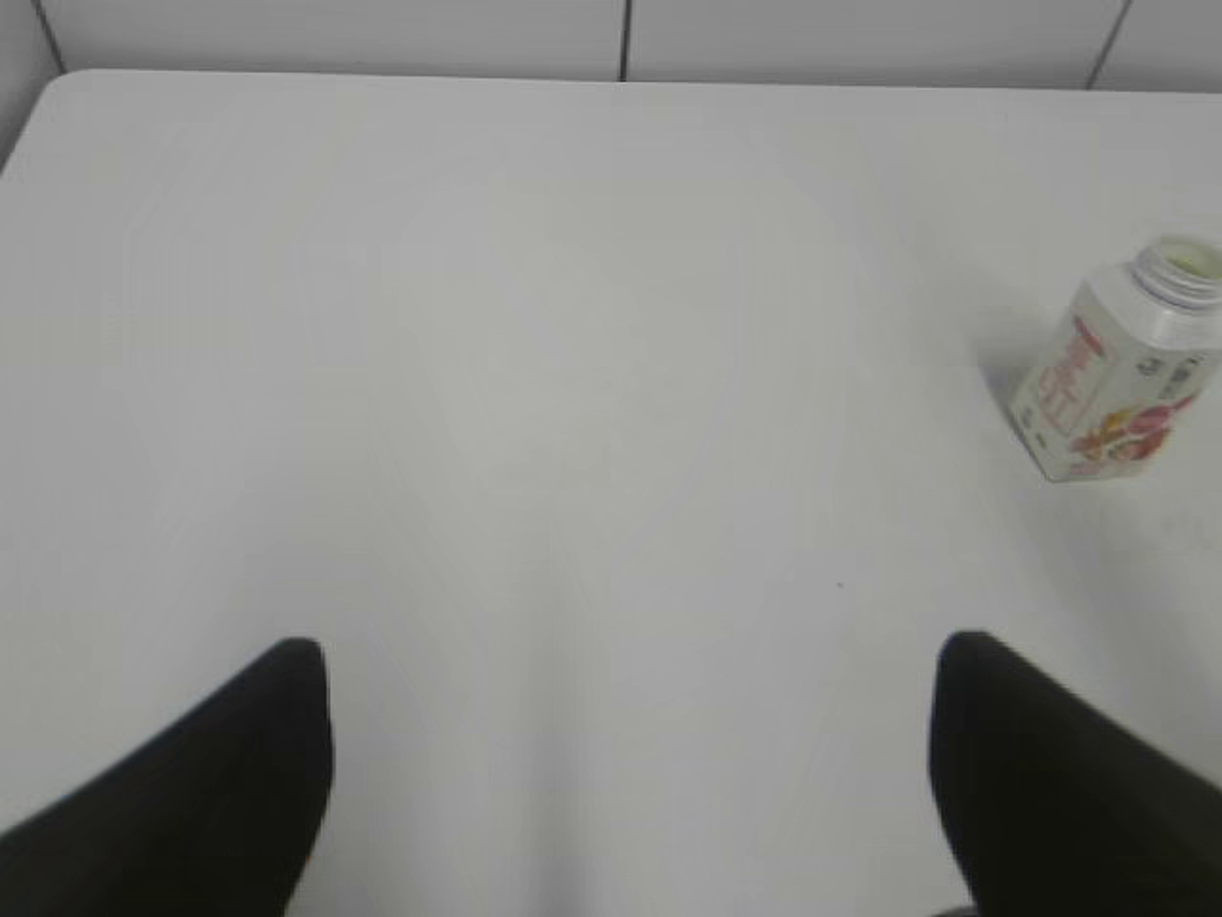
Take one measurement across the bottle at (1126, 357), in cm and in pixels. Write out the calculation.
Actual span ≈ 12.5 cm
Edge pixels: (1047, 474), (1206, 243)
Apparent span = √((1206 - 1047)² + (474 - 243)²) = 280 px
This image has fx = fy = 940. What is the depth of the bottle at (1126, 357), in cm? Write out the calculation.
Distance = focal length × actual span / apparent span = 940 × 12.5 / 280 = 42.0 cm
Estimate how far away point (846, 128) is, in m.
0.680
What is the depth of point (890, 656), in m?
0.393
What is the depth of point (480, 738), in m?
0.358
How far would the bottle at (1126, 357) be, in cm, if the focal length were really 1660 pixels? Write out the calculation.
Distance = focal length × actual span / apparent span = 1660 × 12.5 / 280 = 74.1 cm
